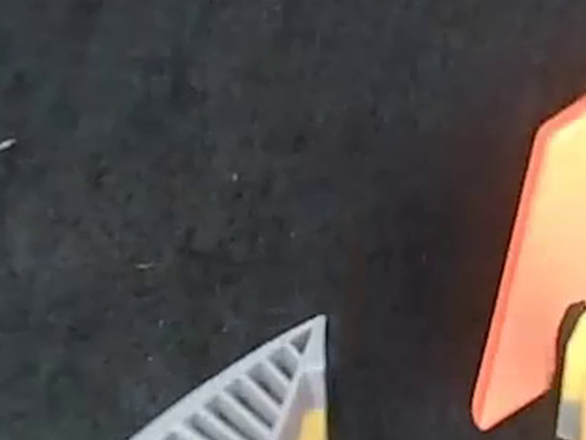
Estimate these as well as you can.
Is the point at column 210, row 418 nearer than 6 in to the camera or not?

yes

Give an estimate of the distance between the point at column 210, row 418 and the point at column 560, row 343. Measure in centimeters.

Somewhere around 5.4 cm.

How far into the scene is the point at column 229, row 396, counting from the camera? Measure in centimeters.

About 10.8 cm.

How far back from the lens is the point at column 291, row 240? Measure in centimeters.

I'd say 13.1 cm.

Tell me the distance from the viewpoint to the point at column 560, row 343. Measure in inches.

4.9 in.

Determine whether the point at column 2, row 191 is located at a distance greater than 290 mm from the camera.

no

